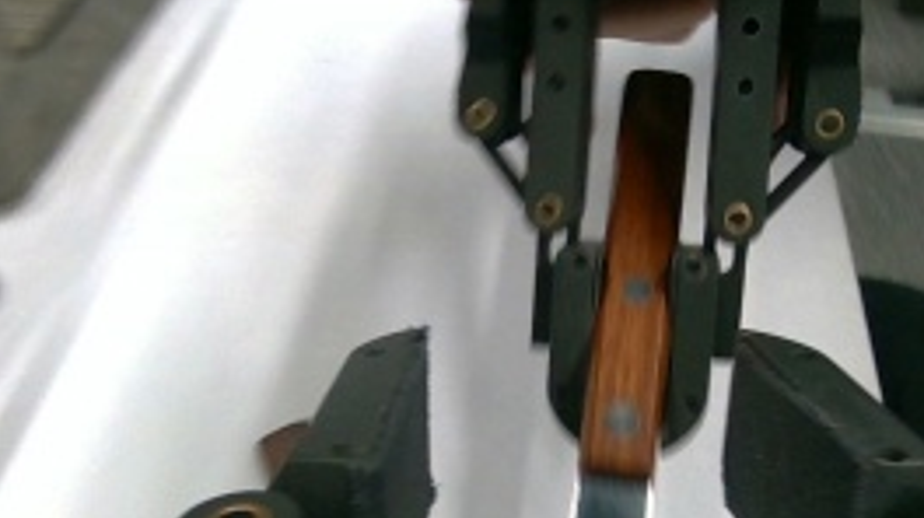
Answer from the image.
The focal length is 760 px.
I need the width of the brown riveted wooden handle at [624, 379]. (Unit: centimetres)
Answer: 1.2
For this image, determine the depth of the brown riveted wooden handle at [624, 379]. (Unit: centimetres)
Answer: 13.9
